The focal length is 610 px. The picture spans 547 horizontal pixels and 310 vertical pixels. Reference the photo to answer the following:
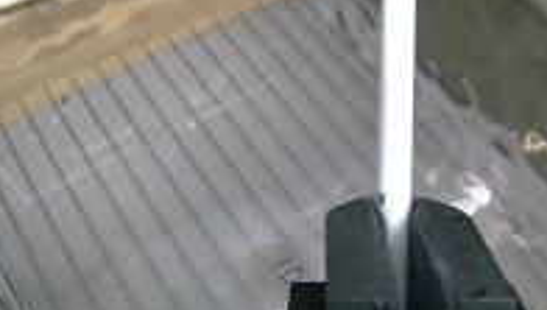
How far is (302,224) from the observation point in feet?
0.68

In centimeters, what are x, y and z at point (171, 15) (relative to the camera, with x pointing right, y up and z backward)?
(-4.1, 5.6, -26.0)

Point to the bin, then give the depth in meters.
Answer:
(152, 199), 0.217 meters

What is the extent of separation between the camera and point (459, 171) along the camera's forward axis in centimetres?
21.2

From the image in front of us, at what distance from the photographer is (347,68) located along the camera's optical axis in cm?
24.4

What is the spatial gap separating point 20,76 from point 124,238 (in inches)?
3.16

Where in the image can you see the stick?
[397,74]

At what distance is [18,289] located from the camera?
20.3 centimetres

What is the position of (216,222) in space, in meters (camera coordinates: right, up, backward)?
(-0.019, -0.023, -0.210)

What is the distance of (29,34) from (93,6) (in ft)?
0.08

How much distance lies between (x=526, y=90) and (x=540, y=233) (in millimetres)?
52

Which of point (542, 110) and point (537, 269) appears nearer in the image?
point (542, 110)

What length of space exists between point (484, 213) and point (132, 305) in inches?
4.77

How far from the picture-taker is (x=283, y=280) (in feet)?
0.64

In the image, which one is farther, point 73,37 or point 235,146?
point 73,37

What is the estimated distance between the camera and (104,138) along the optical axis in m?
0.23

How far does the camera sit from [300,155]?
0.22 m

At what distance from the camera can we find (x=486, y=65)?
0.595 feet
